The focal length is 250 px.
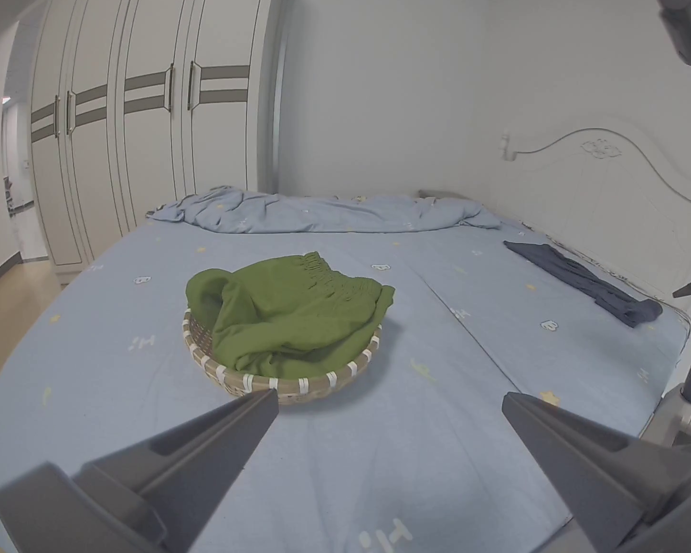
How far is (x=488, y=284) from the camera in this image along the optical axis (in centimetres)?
60.6

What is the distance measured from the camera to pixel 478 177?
1.645 meters

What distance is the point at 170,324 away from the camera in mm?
413

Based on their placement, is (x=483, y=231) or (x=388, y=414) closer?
(x=388, y=414)

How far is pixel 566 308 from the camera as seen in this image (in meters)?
0.503

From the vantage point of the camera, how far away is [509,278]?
0.645 metres

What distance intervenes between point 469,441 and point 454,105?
224.7 centimetres

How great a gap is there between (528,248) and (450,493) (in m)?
1.014

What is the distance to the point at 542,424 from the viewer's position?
56 millimetres

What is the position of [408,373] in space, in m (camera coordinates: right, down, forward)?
(0.091, 0.149, 0.352)

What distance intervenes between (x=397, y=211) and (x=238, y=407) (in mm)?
1004

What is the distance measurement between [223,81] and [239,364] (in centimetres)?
135.0

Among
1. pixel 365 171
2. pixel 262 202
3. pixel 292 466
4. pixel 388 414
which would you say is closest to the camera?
pixel 292 466

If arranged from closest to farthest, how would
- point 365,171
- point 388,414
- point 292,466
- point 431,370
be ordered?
point 292,466 < point 388,414 < point 431,370 < point 365,171

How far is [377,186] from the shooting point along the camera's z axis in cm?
190.3

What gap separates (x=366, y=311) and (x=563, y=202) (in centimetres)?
135.3

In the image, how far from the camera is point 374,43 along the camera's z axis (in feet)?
4.376

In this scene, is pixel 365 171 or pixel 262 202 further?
pixel 365 171

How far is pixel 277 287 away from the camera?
0.383 m

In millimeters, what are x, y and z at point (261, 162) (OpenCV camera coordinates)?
(-513, -663, 1372)

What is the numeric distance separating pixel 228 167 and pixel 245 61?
536 millimetres

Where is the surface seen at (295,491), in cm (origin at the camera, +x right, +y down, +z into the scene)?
(-6.0, 21.9, 20.7)

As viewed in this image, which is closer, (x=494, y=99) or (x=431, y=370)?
(x=431, y=370)
